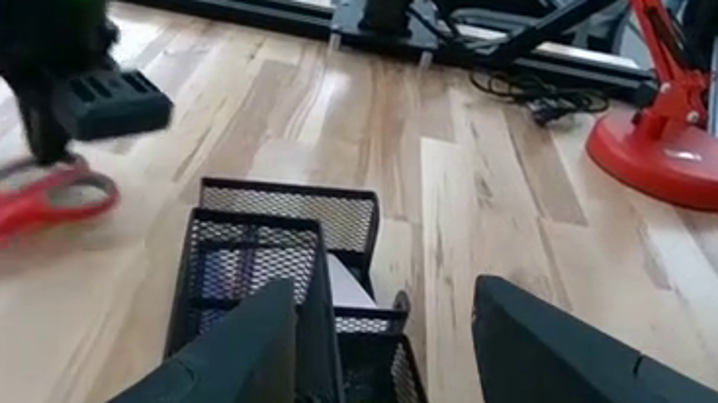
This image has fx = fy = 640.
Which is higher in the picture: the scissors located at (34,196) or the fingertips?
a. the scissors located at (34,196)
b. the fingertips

a

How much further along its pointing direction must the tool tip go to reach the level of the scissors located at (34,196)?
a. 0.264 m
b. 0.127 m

a

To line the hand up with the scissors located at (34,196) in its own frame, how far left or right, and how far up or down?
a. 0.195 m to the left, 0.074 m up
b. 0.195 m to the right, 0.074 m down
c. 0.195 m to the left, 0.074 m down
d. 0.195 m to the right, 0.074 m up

c

